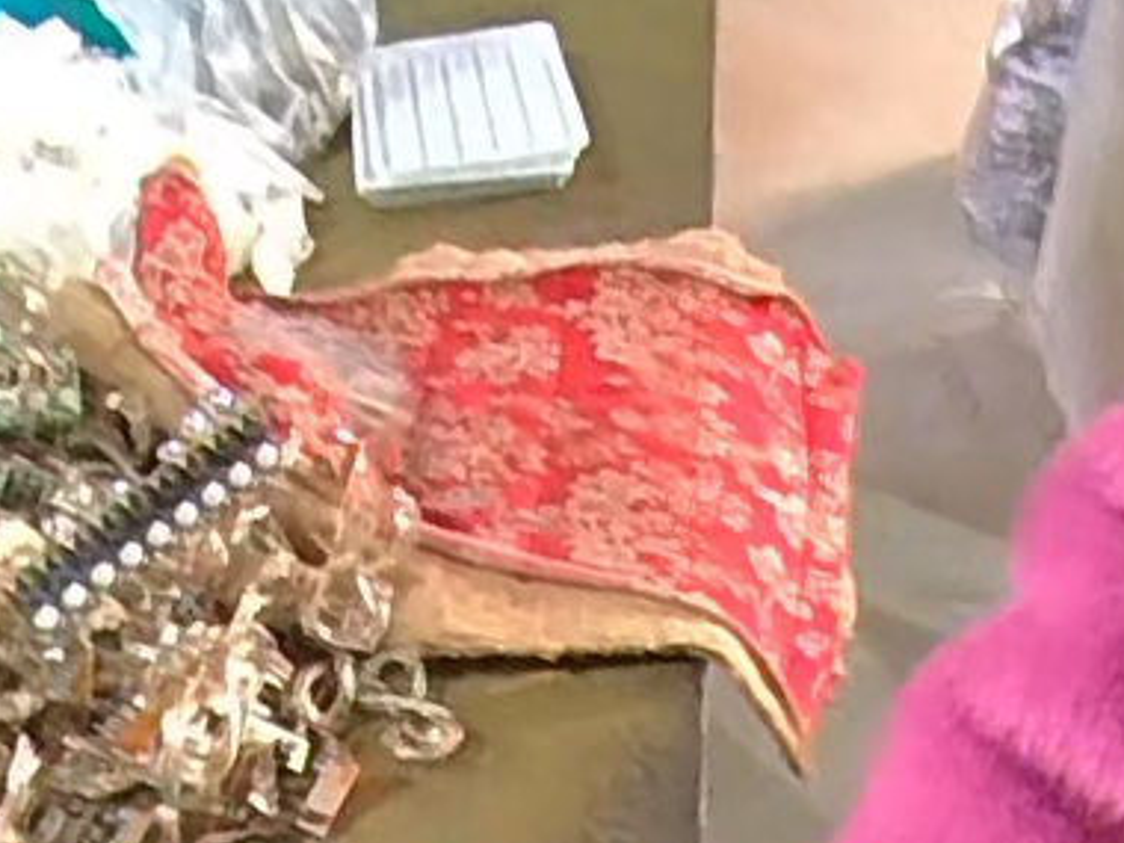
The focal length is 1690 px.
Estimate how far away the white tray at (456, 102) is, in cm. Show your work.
Edges: (350, 124), (589, 126)
Physical span ≈ 11.1 cm
Apparent span = sqrt((589 - 350)^2 + (126 - 124)^2) = 239 px
Distance = focal length * physical span / apparent span = 1690 * 11.1 / 239 = 78.5 cm
